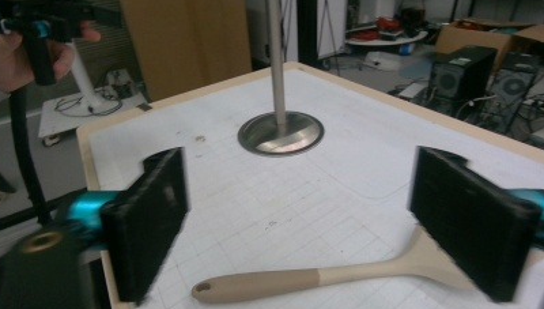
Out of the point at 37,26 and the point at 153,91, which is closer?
the point at 37,26

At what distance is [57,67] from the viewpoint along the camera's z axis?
392mm

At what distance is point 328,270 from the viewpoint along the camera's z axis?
283 mm

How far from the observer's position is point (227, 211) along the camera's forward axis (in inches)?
14.41

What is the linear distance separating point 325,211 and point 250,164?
14.3 centimetres

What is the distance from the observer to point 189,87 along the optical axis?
6.729 feet

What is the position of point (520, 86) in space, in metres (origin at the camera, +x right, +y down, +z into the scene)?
(1.172, -0.322, 1.401)

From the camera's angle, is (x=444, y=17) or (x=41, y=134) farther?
(x=444, y=17)

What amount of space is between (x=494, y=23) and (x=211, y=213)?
2954 millimetres

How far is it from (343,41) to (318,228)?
8.832 feet

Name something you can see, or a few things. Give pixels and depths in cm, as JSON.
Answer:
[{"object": "spatula", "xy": [333, 278], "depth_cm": 27.7}]

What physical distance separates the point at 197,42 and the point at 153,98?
0.480 meters

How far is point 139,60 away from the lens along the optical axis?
1.837 m

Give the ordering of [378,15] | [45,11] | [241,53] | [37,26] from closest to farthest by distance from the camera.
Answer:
[37,26]
[45,11]
[241,53]
[378,15]

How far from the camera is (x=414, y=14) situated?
9.840ft

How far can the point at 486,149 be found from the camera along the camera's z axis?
42.6 centimetres

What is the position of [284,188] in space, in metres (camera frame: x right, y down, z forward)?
(0.017, 0.045, 0.392)

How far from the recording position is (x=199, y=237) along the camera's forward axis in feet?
1.103
